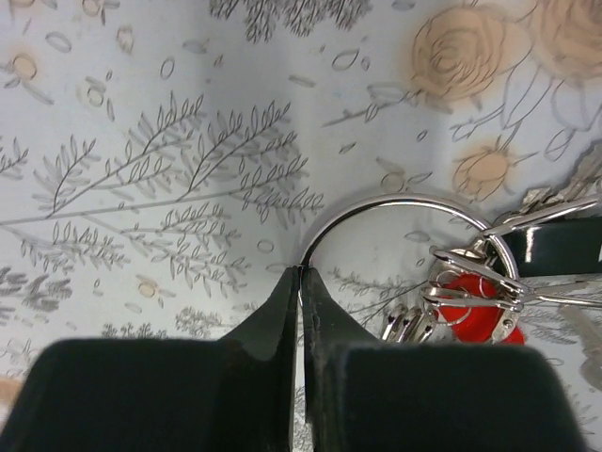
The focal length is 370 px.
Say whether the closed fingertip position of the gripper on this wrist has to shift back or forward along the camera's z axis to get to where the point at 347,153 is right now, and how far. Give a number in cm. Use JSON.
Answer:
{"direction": "back", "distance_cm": 2.2}

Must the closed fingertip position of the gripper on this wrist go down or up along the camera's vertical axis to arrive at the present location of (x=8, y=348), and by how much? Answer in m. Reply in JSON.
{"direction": "down", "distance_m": 0.045}

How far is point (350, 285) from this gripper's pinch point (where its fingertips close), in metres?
0.02

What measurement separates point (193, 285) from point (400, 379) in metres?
0.14

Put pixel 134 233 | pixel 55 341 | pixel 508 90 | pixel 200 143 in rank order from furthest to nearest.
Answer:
pixel 55 341 > pixel 134 233 > pixel 200 143 > pixel 508 90

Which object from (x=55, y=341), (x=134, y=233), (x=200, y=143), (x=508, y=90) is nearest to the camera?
(x=508, y=90)

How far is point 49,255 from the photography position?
0.540 feet

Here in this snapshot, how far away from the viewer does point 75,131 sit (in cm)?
13.7

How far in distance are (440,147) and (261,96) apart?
6.3 centimetres

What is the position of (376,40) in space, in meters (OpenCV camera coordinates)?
(0.022, -0.058, 0.112)

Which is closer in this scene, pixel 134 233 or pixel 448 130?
pixel 448 130

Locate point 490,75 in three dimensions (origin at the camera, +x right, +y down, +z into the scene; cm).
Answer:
(5.7, -4.7, 11.2)

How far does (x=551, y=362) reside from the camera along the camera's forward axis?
0.509 ft

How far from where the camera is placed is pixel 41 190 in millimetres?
150

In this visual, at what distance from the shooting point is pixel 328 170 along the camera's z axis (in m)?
0.13

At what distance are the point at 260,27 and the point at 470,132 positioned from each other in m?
0.07

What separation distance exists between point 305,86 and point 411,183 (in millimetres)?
49

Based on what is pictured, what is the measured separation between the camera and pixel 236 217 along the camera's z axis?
0.14 m

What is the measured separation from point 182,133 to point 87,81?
1.48 inches

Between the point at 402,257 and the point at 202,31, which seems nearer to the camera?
the point at 202,31

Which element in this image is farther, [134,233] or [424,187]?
[134,233]

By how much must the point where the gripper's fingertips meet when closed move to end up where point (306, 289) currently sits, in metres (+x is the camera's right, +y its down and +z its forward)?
(0.001, 0.001, -0.027)

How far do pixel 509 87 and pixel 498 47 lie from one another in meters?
0.01

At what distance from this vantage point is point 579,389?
0.16 meters

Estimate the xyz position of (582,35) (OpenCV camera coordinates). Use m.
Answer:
(0.080, -0.056, 0.105)

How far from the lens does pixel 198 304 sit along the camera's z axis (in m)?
0.17

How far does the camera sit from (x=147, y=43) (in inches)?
4.74
